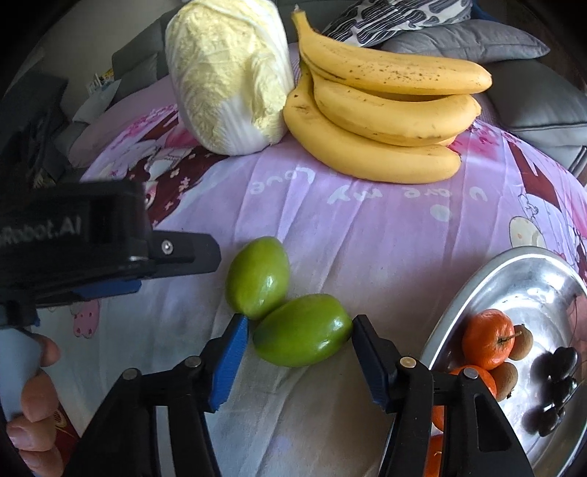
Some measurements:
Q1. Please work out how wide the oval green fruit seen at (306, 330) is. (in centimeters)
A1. 3.5

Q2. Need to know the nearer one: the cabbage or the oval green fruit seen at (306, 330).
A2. oval green fruit

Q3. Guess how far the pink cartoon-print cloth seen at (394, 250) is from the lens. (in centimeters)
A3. 14.2

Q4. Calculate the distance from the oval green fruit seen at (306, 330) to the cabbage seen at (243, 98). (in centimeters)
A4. 16.5

